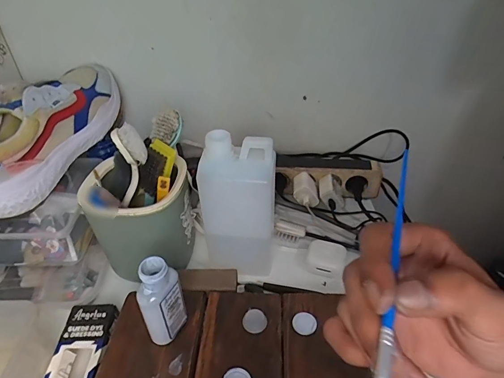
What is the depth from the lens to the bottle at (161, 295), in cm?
37.4
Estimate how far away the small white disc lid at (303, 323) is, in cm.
40.7
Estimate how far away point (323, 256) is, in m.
0.501
